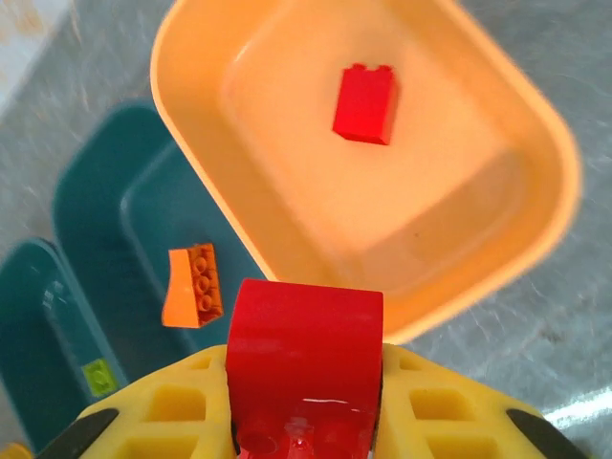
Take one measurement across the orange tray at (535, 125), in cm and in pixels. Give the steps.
True size ≈ 16.5 cm
Opposite edges: (228, 218), (493, 41)
Size in pixels = sqrt((493 - 228)^2 + (218 - 41)^2) = 319 px
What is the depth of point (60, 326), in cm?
41.8
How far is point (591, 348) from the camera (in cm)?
21.6
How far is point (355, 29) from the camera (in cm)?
25.0
